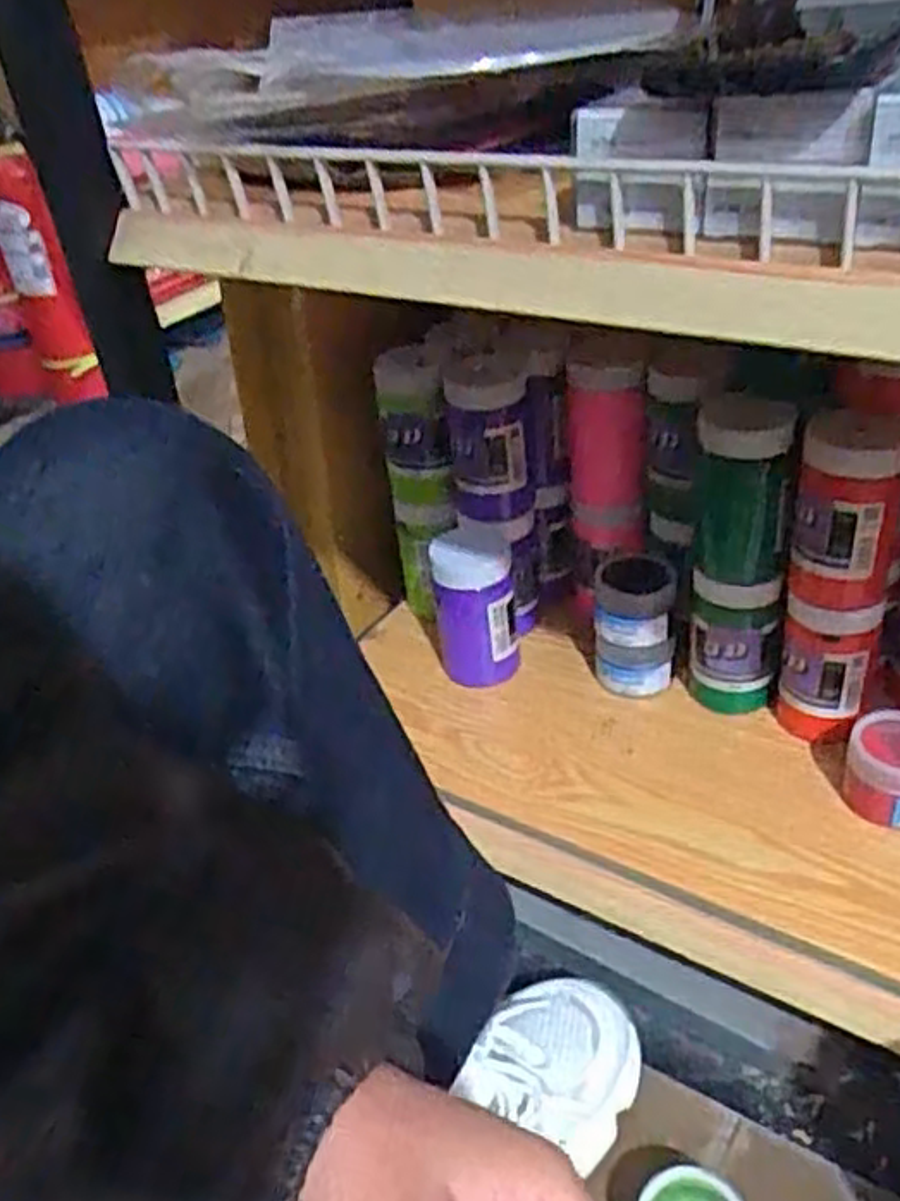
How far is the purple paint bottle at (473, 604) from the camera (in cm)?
80.2
